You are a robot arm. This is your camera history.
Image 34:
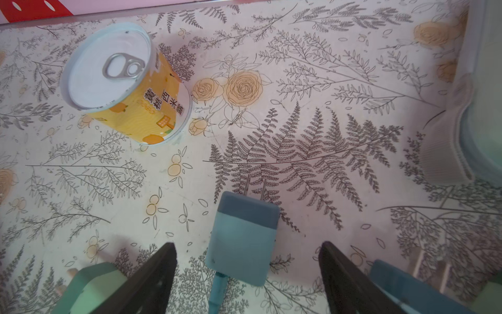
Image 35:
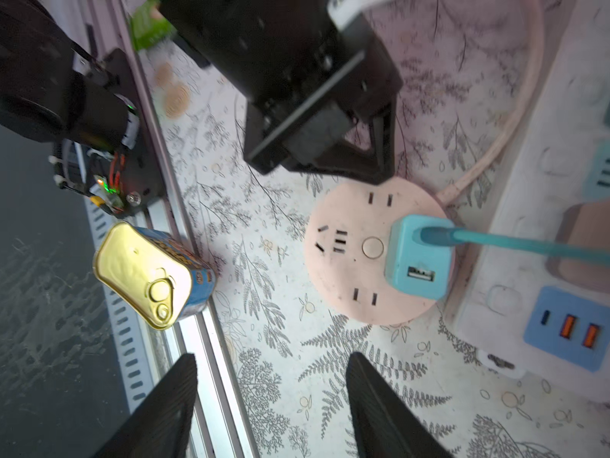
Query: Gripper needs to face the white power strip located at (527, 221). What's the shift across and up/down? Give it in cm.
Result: right: 15.6, up: 1.9
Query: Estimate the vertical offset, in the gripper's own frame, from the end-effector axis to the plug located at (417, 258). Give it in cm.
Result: up: 1.2
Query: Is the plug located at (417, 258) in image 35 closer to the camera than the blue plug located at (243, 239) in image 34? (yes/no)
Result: no
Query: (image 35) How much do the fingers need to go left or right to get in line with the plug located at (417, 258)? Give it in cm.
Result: right: 7.8
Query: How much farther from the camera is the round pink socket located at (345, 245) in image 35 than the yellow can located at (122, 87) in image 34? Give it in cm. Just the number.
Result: 6.9
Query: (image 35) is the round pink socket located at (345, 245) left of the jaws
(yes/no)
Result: no
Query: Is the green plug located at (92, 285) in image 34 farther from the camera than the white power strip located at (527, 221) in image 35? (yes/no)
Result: no
